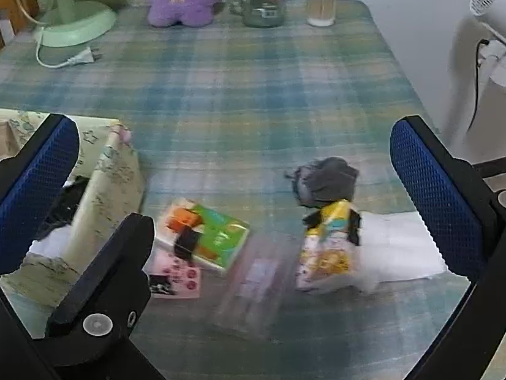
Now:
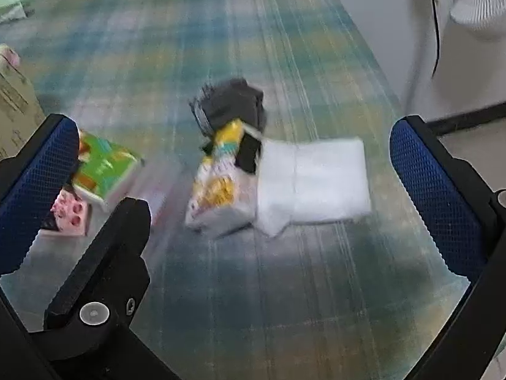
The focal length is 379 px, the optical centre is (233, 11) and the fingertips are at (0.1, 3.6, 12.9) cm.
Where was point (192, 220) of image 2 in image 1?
[305, 284]
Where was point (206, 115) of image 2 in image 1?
[309, 190]
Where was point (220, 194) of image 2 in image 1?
[337, 265]
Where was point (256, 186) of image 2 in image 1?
[359, 255]
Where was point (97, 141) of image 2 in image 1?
[209, 212]
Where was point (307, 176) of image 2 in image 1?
[398, 245]
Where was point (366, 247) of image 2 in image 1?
[437, 297]
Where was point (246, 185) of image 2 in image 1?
[355, 255]
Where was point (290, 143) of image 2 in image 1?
[380, 215]
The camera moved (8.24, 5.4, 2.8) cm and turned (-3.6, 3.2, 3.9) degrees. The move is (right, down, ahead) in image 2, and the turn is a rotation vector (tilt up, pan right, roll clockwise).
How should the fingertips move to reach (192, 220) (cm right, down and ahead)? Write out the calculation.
Same point in image 1: (305, 284)
Lens distortion: too large to triangulate
Estimated depth: about 21.8 cm
Right of the camera: about -2.6 cm
Down from the camera: about 13.6 cm
From the fingertips = (right, down, depth) - fingertips = (-2.6, 13.6, 21.8) - (0.1, 3.6, 12.9) = (-2.7, 10.0, 8.9) cm
If I closed now, would that point be between the fingertips? no
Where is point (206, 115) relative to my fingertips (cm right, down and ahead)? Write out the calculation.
Same point in image 1: (309, 190)
Lens distortion: too large to triangulate
Estimated depth: about 29.5 cm
Right of the camera: about -2.2 cm
Down from the camera: about 8.4 cm
From the fingertips = (right, down, depth) - fingertips = (-2.2, 8.4, 29.5) - (0.1, 3.6, 12.9) = (-2.3, 4.8, 16.6) cm
If I closed now, would that point be between the fingertips? no
